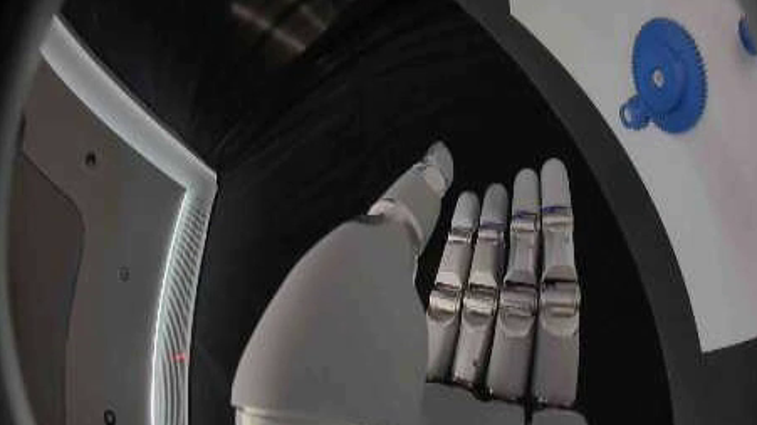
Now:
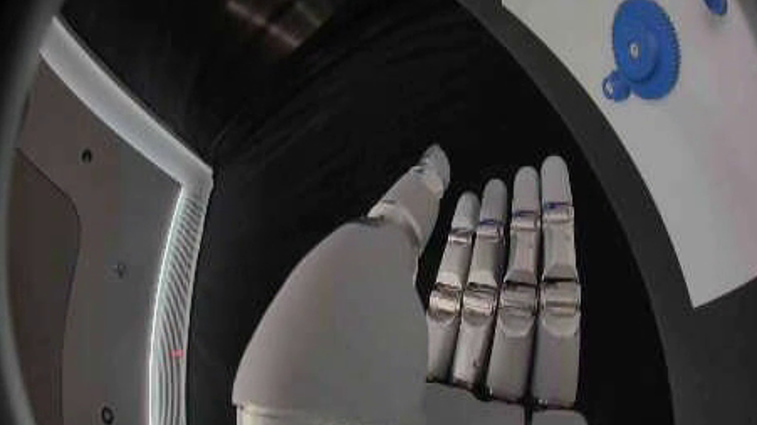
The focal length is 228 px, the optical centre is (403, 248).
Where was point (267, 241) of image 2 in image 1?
[270, 247]
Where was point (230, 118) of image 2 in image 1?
[235, 122]
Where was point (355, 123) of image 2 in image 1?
[358, 130]
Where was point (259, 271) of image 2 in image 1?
[261, 277]
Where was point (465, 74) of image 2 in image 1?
[471, 82]
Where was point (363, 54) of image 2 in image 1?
[368, 59]
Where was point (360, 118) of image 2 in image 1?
[363, 125]
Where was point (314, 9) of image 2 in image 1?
[319, 12]
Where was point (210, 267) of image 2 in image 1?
[213, 271]
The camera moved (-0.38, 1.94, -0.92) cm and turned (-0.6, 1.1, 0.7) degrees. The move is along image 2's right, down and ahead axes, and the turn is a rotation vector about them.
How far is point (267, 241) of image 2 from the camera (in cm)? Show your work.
In image 1: (270, 247)
Lens distortion: too large to triangulate
Depth by eye ≈ 85.4 cm
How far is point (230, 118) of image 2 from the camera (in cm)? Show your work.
In image 1: (235, 122)
Lens distortion: too large to triangulate
Depth by eye ≈ 112.9 cm
